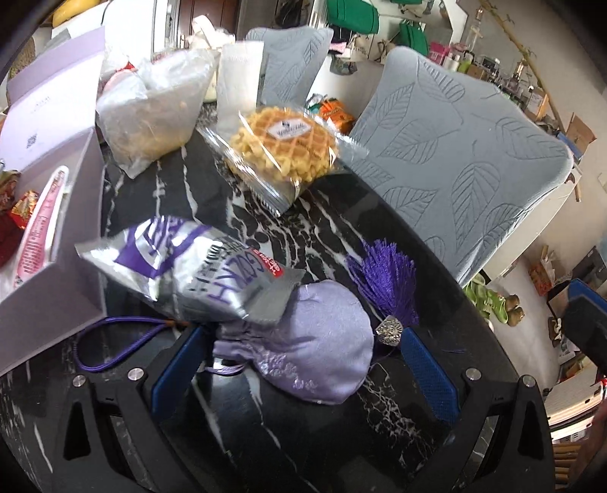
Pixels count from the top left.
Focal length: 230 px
Input: Depth ordering question: the white roll at column 239, row 76 in front of the purple tassel at column 387, row 281 relative to the camera? Return a boolean.
Output: False
Input: Depth ordering question: the black marble table at column 243, row 228 in front of the lavender fabric pouch at column 315, row 341 relative to the camera? Return a boolean.
Output: False
Input: Depth ordering question: the spot at pixel column 387, row 231 in front of the bagged waffle at column 285, row 148 relative to the camera? Return a boolean.
Output: False
